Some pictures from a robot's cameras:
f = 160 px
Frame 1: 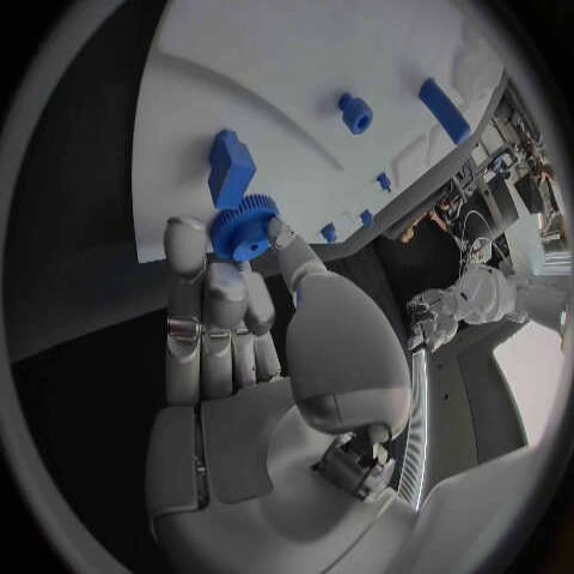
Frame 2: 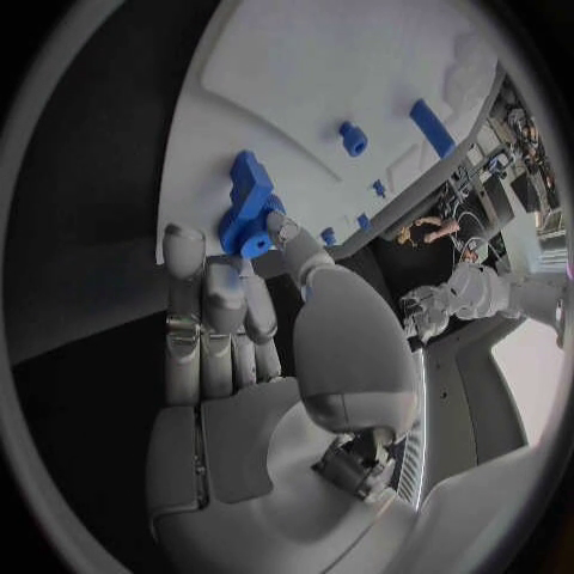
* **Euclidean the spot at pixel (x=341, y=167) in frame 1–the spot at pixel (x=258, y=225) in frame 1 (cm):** 8
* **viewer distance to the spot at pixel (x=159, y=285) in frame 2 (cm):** 15
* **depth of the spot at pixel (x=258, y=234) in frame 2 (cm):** 12
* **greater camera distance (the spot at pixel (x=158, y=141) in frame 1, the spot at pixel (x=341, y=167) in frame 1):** spot at pixel (x=341, y=167) in frame 1
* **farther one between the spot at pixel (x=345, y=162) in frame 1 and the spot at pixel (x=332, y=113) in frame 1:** spot at pixel (x=345, y=162) in frame 1
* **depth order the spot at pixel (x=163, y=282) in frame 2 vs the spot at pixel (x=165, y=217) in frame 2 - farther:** spot at pixel (x=163, y=282) in frame 2
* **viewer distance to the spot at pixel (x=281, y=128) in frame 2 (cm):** 6
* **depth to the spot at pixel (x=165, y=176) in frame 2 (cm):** 6
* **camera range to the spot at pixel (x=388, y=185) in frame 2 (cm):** 21
